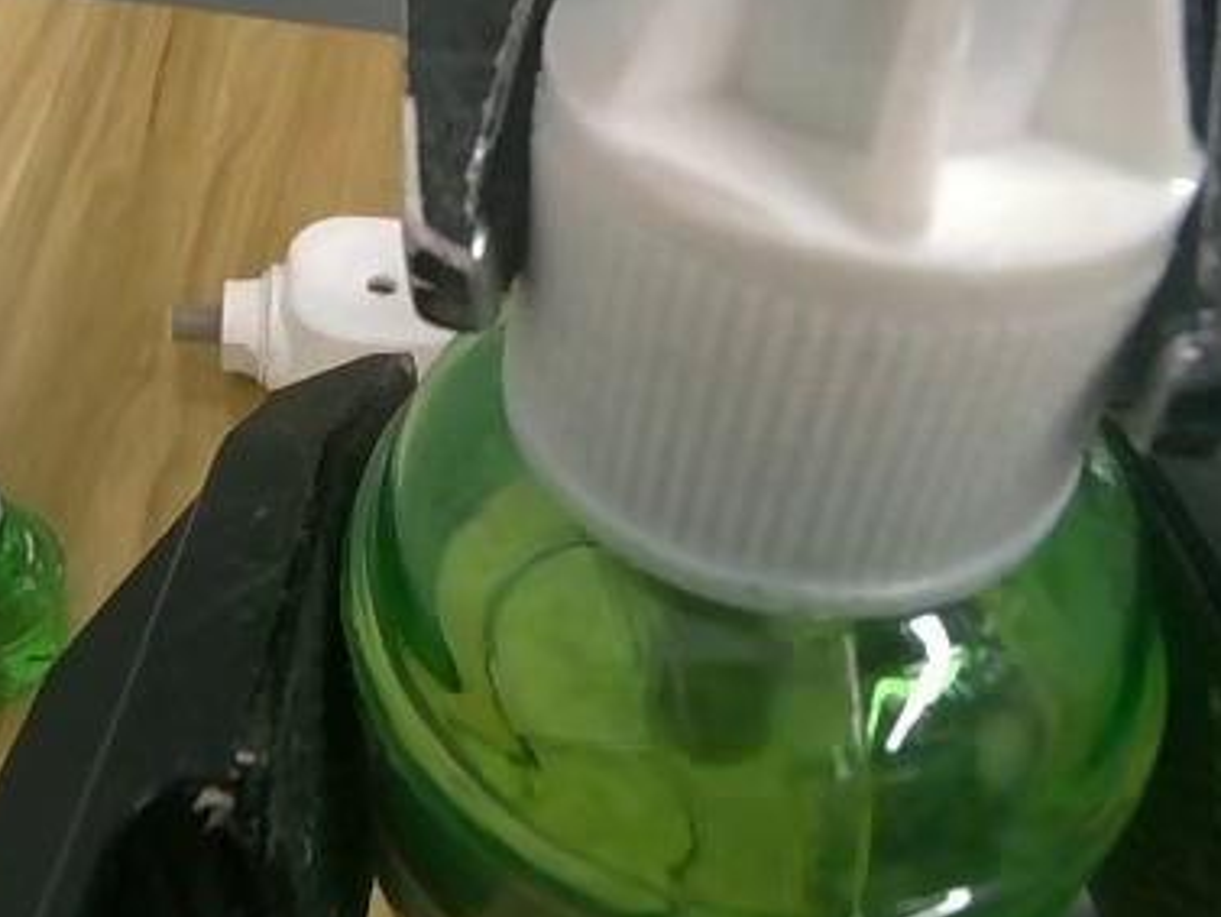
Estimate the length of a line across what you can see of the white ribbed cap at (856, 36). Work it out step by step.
Real span ≈ 2.8 cm
Endpoints: (557, 0), (1181, 77)
Span in the image = sqrt((1181 - 557)^2 + (77 - 0)^2) = 629 px
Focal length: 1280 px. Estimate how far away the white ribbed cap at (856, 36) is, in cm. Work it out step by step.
Depth = focal length * real span / span in the image = 1280 * 2.8 / 629 = 5.7 cm
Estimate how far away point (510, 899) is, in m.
0.06
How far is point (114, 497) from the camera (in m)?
0.33
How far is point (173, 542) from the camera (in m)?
0.07
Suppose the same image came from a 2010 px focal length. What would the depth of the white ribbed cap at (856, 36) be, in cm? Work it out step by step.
Depth = focal length * real span / span in the image = 2010 * 2.8 / 629 = 8.9 cm
